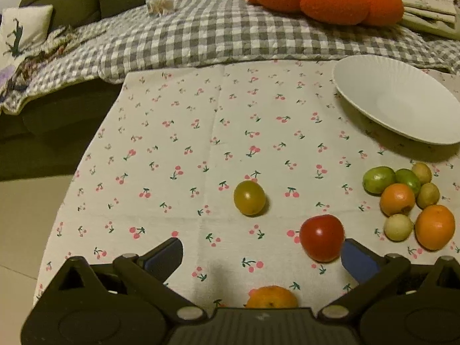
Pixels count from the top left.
| deeper of the red tomato and the white ribbed plate | the white ribbed plate |
| the red tomato width estimate | 4 centimeters |
| the grey checked blanket near (214, 27) depth from viewpoint | 38 centimeters |
